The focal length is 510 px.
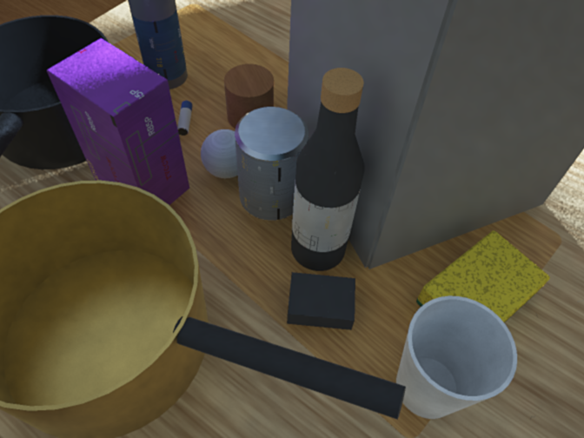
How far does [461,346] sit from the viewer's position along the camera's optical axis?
1.492 feet

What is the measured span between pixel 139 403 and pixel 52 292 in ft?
0.594

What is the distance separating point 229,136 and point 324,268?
183 mm

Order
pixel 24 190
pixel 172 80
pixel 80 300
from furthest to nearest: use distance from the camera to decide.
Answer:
pixel 172 80, pixel 24 190, pixel 80 300

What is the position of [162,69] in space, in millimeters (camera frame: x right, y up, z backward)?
(-170, 195, -669)

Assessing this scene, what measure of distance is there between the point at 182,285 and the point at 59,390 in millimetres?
145

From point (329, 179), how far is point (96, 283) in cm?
27.0

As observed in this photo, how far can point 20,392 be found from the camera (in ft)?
1.506

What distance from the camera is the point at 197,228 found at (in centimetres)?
57.0

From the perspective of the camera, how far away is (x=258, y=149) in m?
0.494

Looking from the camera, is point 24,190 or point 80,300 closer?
point 80,300

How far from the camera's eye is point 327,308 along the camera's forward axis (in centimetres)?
49.4

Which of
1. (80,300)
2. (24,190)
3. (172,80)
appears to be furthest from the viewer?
(172,80)

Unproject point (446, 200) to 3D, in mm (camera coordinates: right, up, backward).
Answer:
(148, 18, -491)

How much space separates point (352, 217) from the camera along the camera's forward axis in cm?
48.9

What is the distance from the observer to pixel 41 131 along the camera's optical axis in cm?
55.9

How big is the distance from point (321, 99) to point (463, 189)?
0.612 ft

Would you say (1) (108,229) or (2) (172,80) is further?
(2) (172,80)

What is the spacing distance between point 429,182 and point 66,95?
34.5cm

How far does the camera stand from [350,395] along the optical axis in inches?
13.32

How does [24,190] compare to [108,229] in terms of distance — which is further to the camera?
[24,190]

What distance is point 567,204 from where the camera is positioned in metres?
0.609

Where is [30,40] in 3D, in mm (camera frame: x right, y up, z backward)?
(-329, 225, -643)
